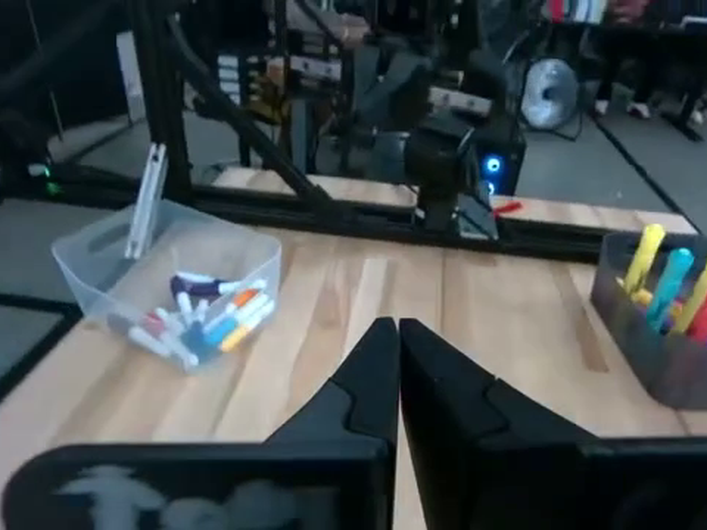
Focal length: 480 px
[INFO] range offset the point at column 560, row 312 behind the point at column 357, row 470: 507 mm.
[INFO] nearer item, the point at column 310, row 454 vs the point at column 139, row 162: The point at column 310, row 454.
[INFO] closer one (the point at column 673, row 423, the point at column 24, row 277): The point at column 673, row 423.
